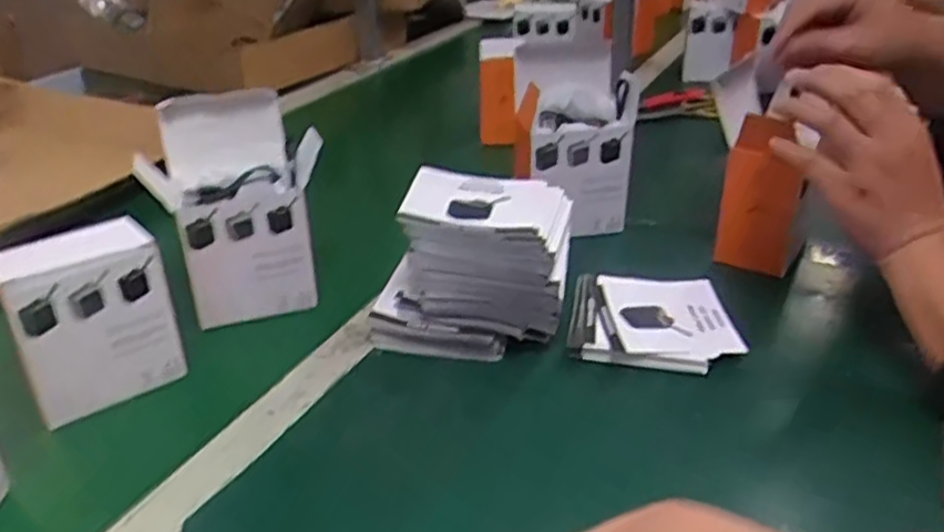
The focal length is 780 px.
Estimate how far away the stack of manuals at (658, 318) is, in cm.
63.3
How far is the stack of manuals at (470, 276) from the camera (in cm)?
62.8
